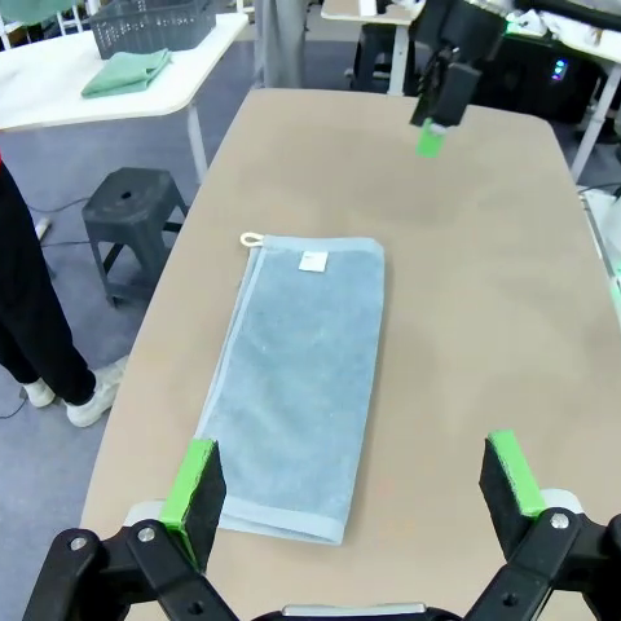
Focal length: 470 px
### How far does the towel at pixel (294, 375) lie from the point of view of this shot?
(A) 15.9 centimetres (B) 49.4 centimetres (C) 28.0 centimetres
B

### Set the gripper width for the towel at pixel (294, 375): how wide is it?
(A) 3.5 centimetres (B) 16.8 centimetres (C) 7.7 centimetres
B

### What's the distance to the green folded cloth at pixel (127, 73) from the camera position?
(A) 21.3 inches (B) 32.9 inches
B

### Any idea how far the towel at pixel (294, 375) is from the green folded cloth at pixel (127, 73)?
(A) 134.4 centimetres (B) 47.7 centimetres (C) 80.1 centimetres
C

